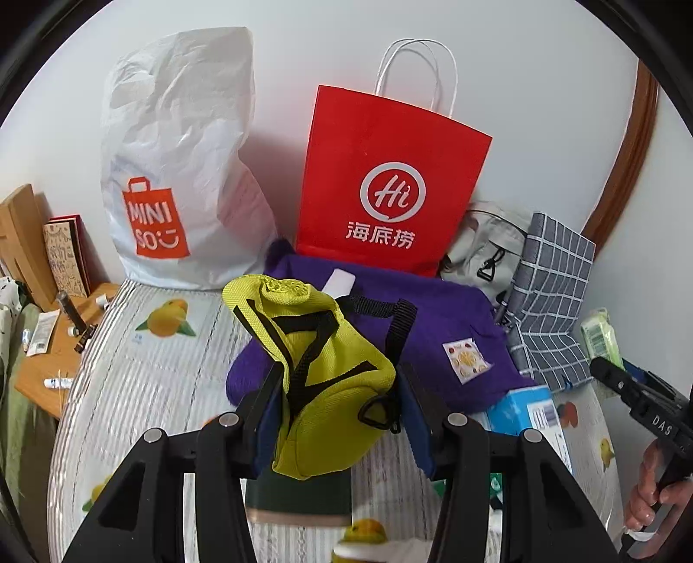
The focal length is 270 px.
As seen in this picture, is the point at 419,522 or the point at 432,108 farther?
the point at 432,108

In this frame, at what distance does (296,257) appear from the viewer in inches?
14.65

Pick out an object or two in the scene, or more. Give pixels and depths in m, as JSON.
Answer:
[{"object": "bed", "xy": [143, 381], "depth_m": 0.229}, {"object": "yellow pouch", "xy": [320, 372], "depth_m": 0.118}]

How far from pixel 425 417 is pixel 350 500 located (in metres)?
0.14

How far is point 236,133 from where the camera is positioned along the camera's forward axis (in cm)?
19.8

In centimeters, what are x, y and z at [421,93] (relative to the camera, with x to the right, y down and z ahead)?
(12.2, -32.1, 30.5)

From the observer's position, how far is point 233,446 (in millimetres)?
66

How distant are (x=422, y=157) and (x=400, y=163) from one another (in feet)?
0.09

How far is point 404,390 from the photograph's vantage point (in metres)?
0.10

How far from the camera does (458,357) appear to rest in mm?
343

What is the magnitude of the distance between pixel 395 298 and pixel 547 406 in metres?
0.27

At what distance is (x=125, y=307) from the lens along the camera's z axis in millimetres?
284

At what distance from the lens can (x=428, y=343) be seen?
0.35m

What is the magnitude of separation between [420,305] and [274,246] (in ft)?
0.78

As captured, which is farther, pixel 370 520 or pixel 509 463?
pixel 370 520

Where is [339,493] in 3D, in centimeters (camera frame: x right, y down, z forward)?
(-0.2, 14.0, 15.8)

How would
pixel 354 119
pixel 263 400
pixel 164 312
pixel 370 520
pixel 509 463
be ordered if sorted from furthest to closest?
pixel 164 312 > pixel 354 119 > pixel 370 520 > pixel 263 400 > pixel 509 463

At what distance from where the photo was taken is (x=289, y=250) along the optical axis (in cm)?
37.3
